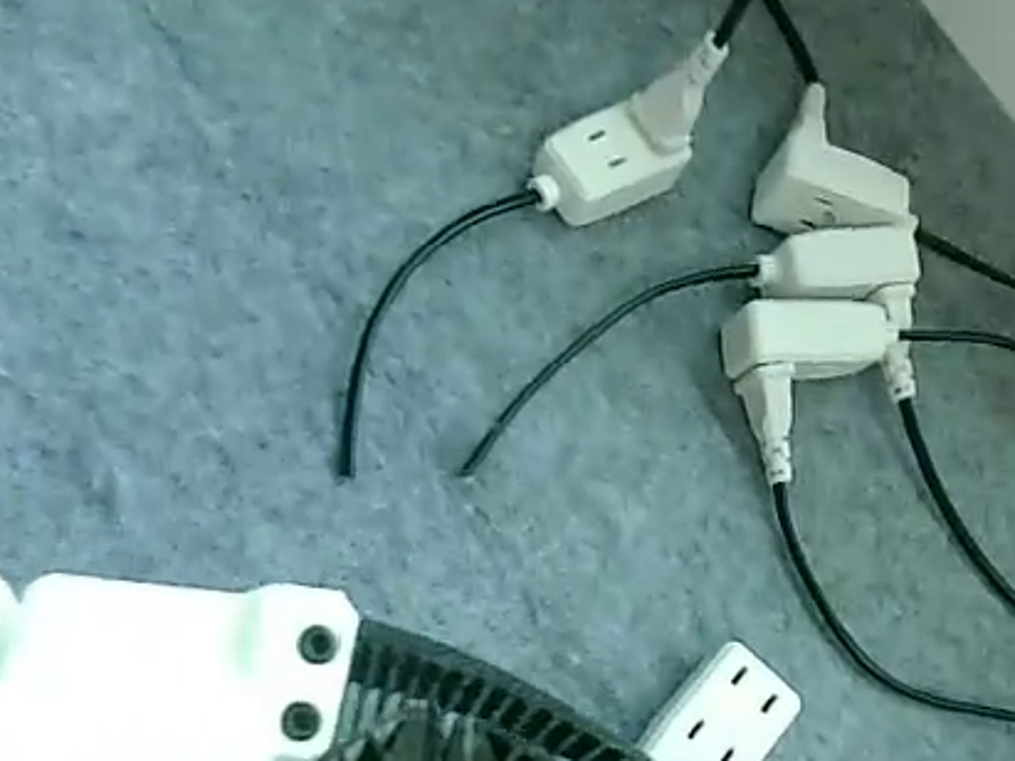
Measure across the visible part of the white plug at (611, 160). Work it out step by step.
True size: about 6.1 cm
Edge pixels: (541, 205), (702, 103)
Size in pixels = sqrt((702 - 541)^2 + (205 - 103)^2) = 191 px
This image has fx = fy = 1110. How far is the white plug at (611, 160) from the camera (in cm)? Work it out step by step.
Depth = focal length * true size / size in pixels = 1110 * 6.1 / 191 = 35.5 cm
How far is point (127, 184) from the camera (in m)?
0.34
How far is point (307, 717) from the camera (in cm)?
14.4
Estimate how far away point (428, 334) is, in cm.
35.5
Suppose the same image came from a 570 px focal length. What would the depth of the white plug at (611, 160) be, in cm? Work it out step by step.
Depth = focal length * true size / size in pixels = 570 * 6.1 / 191 = 18.2 cm
